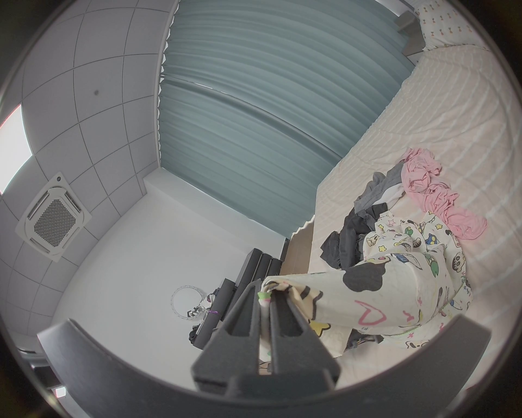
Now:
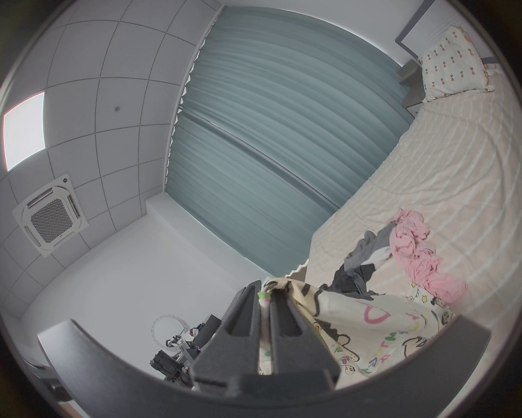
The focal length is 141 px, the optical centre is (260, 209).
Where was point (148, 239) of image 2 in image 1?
[152, 217]
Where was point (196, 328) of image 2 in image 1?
[213, 294]
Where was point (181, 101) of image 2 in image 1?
[162, 69]
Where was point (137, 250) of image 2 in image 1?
[144, 229]
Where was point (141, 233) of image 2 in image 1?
[145, 213]
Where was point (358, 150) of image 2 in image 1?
[359, 97]
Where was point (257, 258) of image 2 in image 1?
[262, 219]
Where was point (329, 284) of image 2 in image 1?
[339, 230]
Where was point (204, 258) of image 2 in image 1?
[211, 225]
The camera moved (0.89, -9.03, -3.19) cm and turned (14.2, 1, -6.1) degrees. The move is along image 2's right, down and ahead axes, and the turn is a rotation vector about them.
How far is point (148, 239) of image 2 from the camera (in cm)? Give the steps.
Same point in image 1: (152, 217)
Lens distortion: too large to triangulate
Depth by eye ≈ 209.4 cm
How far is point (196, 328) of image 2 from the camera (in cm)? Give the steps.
Same point in image 1: (213, 294)
Lens distortion: too large to triangulate
Depth by eye ≈ 140.1 cm
